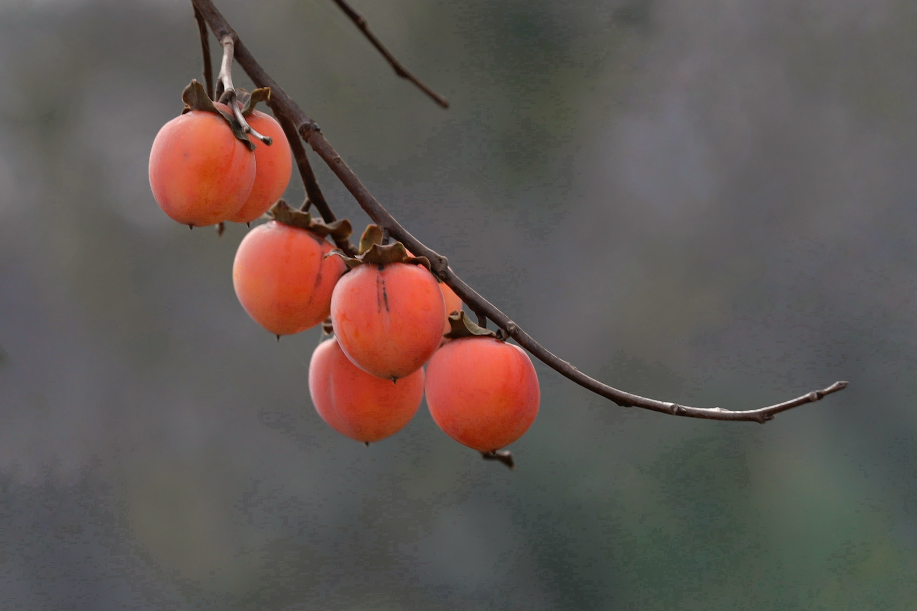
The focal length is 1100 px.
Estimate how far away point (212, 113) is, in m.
0.493
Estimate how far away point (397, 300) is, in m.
0.471
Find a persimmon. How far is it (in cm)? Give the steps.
Position in the image: (388, 313)
Edges: (384, 247), (392, 377)
Apparent span = √((392 − 384)² + (377 − 247)²) = 130 px
Actual span ≈ 5.7 cm
Depth = focal length × actual span ÷ apparent span = 1100 × 5.7 ÷ 130 = 48.2 cm
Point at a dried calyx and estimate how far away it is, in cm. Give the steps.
Position in the image: (379, 252)
Edges: (326, 255), (429, 260)
Apparent span = √((429 − 326)² + (260 − 255)²) = 103 px
Actual span ≈ 4.5 cm
Depth = focal length × actual span ÷ apparent span = 1100 × 4.5 ÷ 103 = 48.1 cm
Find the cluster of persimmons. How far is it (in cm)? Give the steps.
Position in the image: (339, 290)
Edges: (163, 125), (507, 444)
Apparent span = √((507 − 163)² + (444 − 125)²) = 469 px
Actual span ≈ 21.1 cm
Depth = focal length × actual span ÷ apparent span = 1100 × 21.1 ÷ 469 = 49.5 cm
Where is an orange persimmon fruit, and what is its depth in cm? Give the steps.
Position in the image: (200, 169)
Edges: (192, 110), (208, 224)
Apparent span = √((208 − 192)² + (224 − 110)²) = 115 px
Actual span ≈ 5.1 cm
Depth = focal length × actual span ÷ apparent span = 1100 × 5.1 ÷ 115 = 48.8 cm
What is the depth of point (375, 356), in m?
0.480
